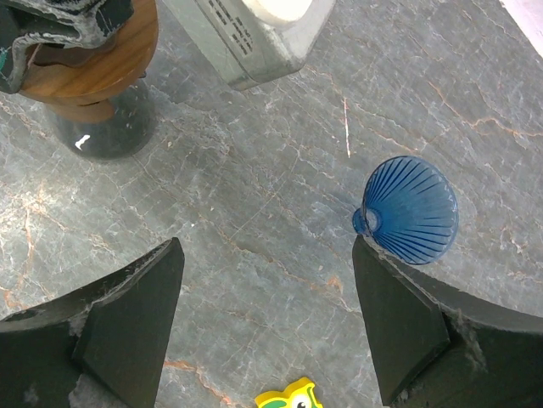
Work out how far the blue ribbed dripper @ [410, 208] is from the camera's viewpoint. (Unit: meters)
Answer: 0.356m
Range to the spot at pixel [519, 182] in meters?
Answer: 0.455m
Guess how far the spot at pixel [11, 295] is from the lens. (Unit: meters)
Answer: 0.296m
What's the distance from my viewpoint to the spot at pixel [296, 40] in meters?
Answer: 0.097m
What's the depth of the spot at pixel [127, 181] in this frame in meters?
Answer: 0.334m
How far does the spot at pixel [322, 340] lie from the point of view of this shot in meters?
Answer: 0.358m
